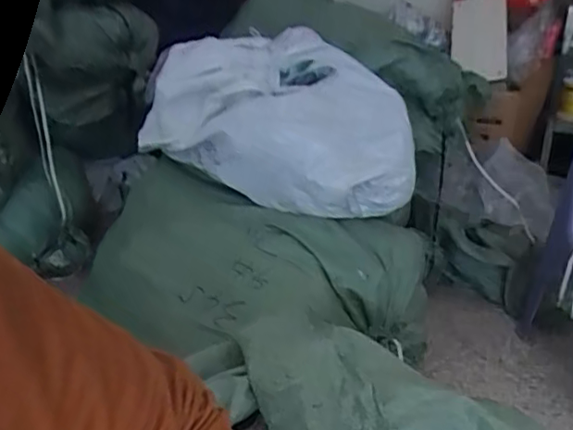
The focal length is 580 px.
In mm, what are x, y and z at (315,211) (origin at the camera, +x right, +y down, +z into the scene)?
(60, -7, 1203)

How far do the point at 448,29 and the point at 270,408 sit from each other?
170.6 centimetres

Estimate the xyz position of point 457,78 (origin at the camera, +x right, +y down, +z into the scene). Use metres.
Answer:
(0.456, -0.363, 1.541)

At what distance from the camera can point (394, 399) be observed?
0.691 meters

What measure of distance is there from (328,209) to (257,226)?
15.2 cm

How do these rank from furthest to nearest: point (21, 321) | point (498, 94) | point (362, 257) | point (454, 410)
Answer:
point (498, 94) > point (362, 257) > point (454, 410) > point (21, 321)

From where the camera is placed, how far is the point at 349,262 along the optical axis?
1.148 metres

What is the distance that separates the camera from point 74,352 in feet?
0.916

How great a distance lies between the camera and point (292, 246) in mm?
1150

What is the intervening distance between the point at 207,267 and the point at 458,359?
614 mm

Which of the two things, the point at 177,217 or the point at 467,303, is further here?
the point at 467,303

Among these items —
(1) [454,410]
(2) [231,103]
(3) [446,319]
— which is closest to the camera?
(1) [454,410]

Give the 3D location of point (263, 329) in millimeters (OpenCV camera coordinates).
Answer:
(-33, 161, 816)

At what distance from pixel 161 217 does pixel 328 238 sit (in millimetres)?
380

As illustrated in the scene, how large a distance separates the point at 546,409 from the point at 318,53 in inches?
37.69

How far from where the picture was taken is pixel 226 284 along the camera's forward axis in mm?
1112

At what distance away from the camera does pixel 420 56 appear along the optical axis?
1.554 meters

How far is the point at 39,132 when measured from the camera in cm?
151.3

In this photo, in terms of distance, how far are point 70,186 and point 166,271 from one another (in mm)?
601

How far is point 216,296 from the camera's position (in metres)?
1.106

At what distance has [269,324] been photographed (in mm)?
837

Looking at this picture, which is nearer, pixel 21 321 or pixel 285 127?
pixel 21 321

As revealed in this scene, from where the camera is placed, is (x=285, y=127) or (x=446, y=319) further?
(x=446, y=319)
